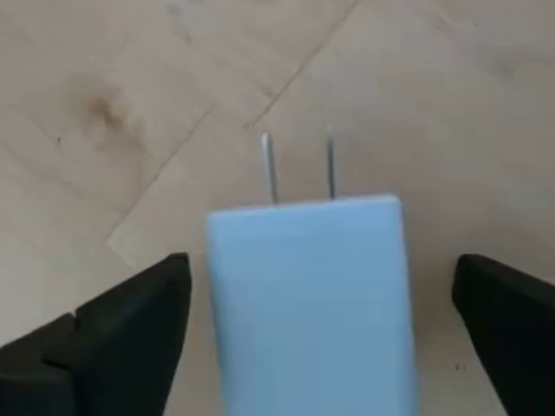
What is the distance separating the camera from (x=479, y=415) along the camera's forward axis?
0.357 feet

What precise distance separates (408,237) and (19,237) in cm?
9.9

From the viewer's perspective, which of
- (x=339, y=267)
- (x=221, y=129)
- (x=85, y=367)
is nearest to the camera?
(x=85, y=367)

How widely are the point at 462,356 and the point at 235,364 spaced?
52 millimetres

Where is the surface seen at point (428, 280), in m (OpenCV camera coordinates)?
(0.034, 0.016, 0.108)

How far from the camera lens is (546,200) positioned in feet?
0.333

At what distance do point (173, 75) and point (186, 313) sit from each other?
56mm

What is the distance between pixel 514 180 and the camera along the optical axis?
0.335 feet

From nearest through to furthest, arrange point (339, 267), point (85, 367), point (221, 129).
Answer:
point (85, 367), point (339, 267), point (221, 129)

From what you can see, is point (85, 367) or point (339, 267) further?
point (339, 267)

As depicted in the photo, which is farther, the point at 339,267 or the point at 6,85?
the point at 6,85

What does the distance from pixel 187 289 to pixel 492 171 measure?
0.234 feet

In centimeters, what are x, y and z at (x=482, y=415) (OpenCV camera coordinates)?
(4.7, 4.7, 10.9)

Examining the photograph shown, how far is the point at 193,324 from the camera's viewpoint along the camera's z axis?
0.119 metres

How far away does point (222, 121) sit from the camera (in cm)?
11.2

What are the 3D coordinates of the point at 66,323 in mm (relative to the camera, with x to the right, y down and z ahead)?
(-31, 17, 71)

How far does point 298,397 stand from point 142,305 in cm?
3.6

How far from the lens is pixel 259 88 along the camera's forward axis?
0.361ft

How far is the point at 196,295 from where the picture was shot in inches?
4.65

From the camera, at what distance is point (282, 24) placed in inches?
4.23

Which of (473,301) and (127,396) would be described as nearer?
(127,396)

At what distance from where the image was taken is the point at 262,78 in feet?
0.359

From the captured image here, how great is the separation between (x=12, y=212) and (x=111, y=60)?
0.048m
